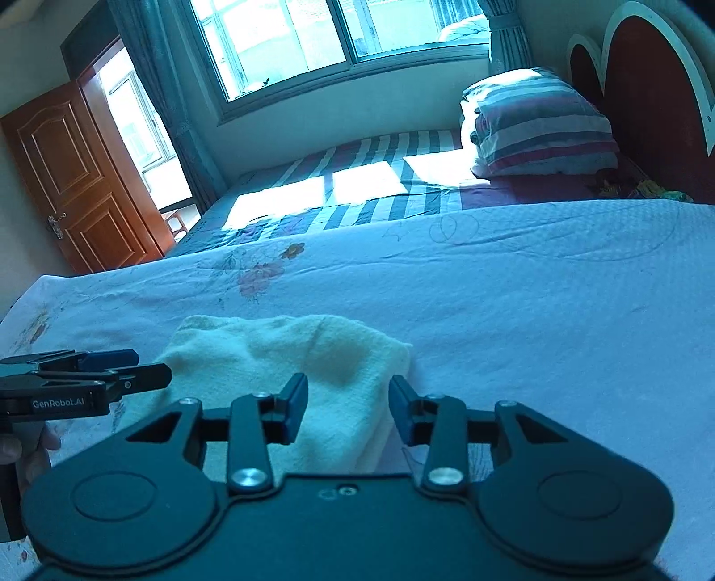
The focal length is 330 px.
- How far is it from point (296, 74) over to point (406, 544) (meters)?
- 2.02 metres
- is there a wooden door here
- yes
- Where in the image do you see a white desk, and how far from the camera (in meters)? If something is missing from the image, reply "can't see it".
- can't see it
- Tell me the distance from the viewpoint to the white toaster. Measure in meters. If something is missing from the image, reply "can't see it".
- can't see it
